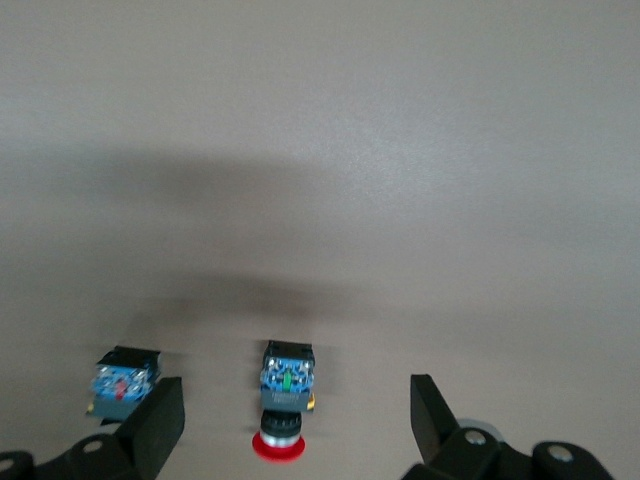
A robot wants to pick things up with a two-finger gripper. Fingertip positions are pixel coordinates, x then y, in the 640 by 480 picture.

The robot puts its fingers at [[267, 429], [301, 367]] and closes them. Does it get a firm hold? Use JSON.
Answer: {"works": false, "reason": "finger_hits_object"}

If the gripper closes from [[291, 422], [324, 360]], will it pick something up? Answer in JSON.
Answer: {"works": false, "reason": "slips"}

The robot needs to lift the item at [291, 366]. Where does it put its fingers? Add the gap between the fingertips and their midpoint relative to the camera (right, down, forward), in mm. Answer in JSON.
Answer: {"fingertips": [[247, 367], [325, 374]], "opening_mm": 57, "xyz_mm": [-26, 95, 284]}

